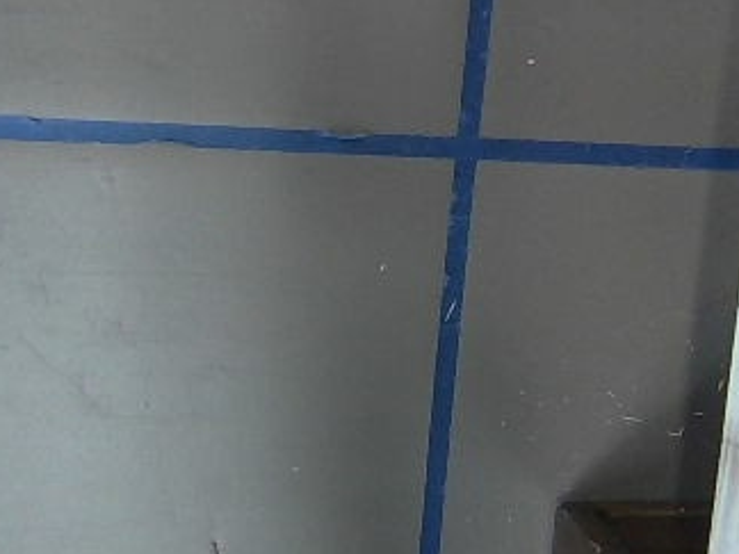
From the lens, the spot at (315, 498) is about 49.3 centimetres away.
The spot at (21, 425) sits 46.6 centimetres from the camera.
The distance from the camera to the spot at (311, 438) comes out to 48.7 centimetres.
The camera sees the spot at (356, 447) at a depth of 49.2 centimetres.
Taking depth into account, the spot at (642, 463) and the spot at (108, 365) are 25.2 centimetres apart.
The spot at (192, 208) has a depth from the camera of 46.2 centimetres.
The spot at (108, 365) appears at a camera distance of 46.8 centimetres.
